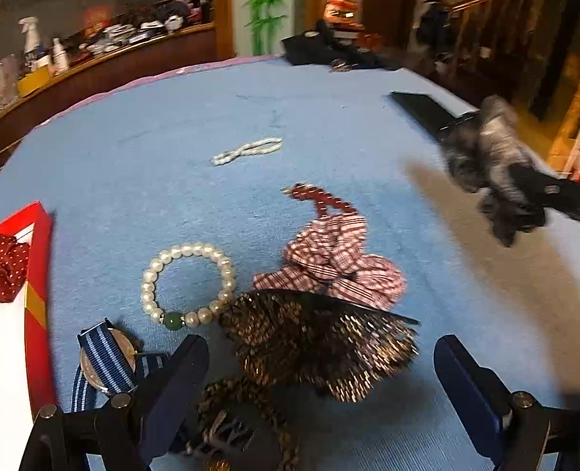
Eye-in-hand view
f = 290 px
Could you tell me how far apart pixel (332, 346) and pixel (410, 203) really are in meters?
Estimated: 0.17 meters.
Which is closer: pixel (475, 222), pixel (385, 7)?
Pixel (475, 222) is closest.
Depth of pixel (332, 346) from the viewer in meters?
It's about 0.12 meters away.
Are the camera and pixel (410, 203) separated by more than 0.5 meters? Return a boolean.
False
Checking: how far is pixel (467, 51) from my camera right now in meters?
Roughly 2.18 meters.
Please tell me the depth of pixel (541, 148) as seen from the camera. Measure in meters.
The depth is 1.26 meters.
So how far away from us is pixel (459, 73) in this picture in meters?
Its depth is about 2.25 meters.
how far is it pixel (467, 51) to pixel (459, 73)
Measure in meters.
They're about 0.32 meters apart.
